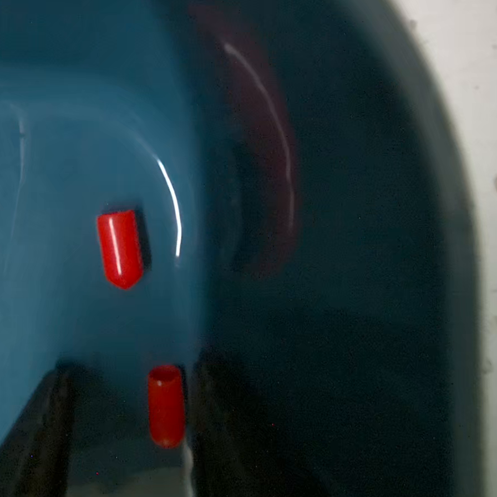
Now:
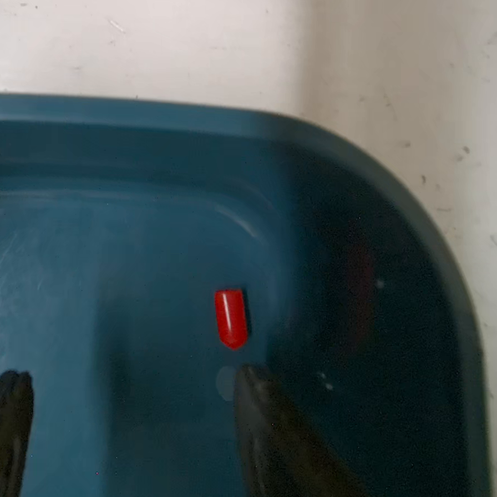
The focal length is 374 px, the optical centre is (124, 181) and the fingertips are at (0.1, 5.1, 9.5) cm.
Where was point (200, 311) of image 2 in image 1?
[83, 248]
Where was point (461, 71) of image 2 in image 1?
out of view
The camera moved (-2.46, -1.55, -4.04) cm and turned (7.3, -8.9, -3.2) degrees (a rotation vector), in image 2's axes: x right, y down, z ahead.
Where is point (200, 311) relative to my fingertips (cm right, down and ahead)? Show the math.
Same point in image 1: (83, 248)
Lens distortion: small
With the camera's turn undone = (83, 248) rotated by (-7.3, 8.9, 3.2) degrees = (136, 297)
Parallax in x = 136 - 200 = -64 px
Pixels from centre = 136 - 124 = 12 px
Depth = (focal length * move right - pixels from centre * move ahead) / parallax = (374 * (-2.46) - 12 * (-4.04)) / (-64) = (-920.04 - (-48.48)) / (-64) = -871.56 / (-64) = 13.6 cm
Right of the camera ~ 2.8 cm
Down from the camera ~ 4.4 cm
From the fingertips = (right, down, depth) - fingertips = (2.8, 4.4, 13.6) - (0.1, 5.1, 9.5) = (2.7, -0.7, 4.1) cm
Would the fingertips close on that exact spot? no
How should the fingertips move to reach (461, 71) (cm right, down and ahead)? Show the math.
Same point in image 1: out of view, so can't triangulate
Depth by eye ~ 15.0 cm
Right of the camera ~ 13.6 cm
Down from the camera ~ -4.1 cm
From the fingertips = (right, down, depth) - fingertips = (13.6, -4.1, 15.0) - (0.1, 5.1, 9.5) = (13.5, -9.2, 5.5) cm
Would the fingertips close on that exact spot? no
